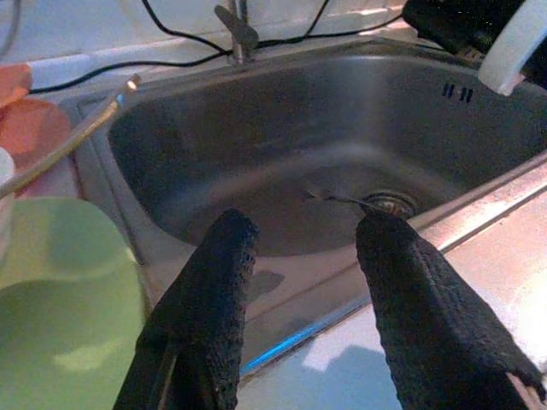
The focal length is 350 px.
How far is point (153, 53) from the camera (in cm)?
48.5
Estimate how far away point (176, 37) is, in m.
0.496
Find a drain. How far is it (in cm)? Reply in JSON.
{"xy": [397, 204], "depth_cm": 54.3}
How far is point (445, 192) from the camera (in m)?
0.530
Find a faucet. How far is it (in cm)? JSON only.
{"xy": [234, 17], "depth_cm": 44.4}
